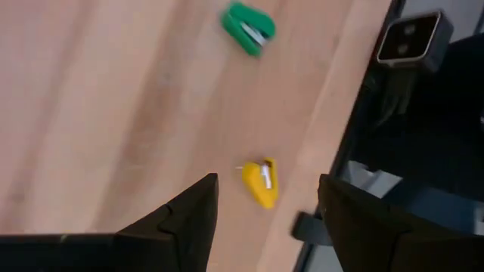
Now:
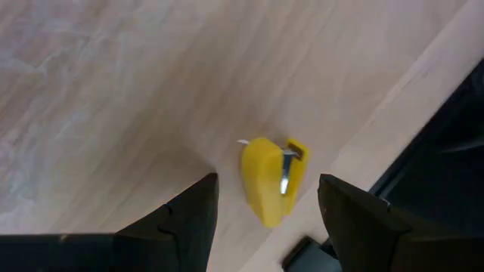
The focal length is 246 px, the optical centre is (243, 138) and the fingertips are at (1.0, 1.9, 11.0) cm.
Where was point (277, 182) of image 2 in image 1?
[263, 183]
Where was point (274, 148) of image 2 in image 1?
[256, 166]
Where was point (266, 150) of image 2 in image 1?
[252, 168]
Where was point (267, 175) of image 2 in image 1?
[256, 181]
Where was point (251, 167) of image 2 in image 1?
[246, 179]
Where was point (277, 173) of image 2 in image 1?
[261, 178]
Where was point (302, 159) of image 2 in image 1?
[272, 166]
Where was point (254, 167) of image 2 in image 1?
[247, 178]
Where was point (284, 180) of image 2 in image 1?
[268, 181]
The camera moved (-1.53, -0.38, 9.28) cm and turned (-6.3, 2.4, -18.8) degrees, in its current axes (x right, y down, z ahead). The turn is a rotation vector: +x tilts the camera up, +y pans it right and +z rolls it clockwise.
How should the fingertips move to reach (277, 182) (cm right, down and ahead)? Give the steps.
Match in image 1: (263, 183)
Lens distortion: small
Without the rotation = (263, 183) rotated by (6.3, -2.4, 18.8) degrees = (242, 158)
Shift in x = 242 − 277 = -35 px
Pixels from centre = 242 − 243 = -1 px
Depth = (focal length × move right − pixels from centre × move ahead) ÷ shift = (246 × (-1.53) − (-1) × 9.28) ÷ (-35) = (-376.38 − (-9.28)) ÷ (-35) = -367.1 ÷ (-35) = 10.5 cm
Right of the camera = (x − centre x) × depth ÷ focal length = (277 − 243) × 10.5 ÷ 246 = 1.5 cm
Down from the camera = (y − centre y) × depth ÷ focal length = (182 − 138) × 10.5 ÷ 246 = 1.9 cm
From the fingertips = (right, down, depth) − fingertips = (1.5, 1.9, 10.5) − (1.0, 1.9, 11.0) = (0.5, 0.0, -0.5) cm
If I closed now, would that point be between the fingertips? yes
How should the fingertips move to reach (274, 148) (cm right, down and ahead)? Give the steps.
Match in image 1: (256, 166)
Lens distortion: small
Without the rotation = (256, 166) rotated by (6.3, -2.4, 18.8) degrees = (241, 140)
Shift in x = 241 − 274 = -33 px
Pixels from centre = 241 − 243 = -2 px
Depth = (focal length × move right − pixels from centre × move ahead) ÷ shift = (246 × (-1.53) − (-2) × 9.28) ÷ (-33) = (-376.38 − (-18.56)) ÷ (-33) = -357.82 ÷ (-33) = 10.8 cm
Right of the camera = (x − centre x) × depth ÷ focal length = (274 − 243) × 10.8 ÷ 246 = 1.4 cm
Down from the camera = (y − centre y) × depth ÷ focal length = (148 − 138) × 10.8 ÷ 246 = 0.4 cm
From the fingertips = (right, down, depth) − fingertips = (1.4, 0.4, 10.8) − (1.0, 1.9, 11.0) = (0.4, -1.5, -0.2) cm
If I closed now, would that point be between the fingertips? maybe
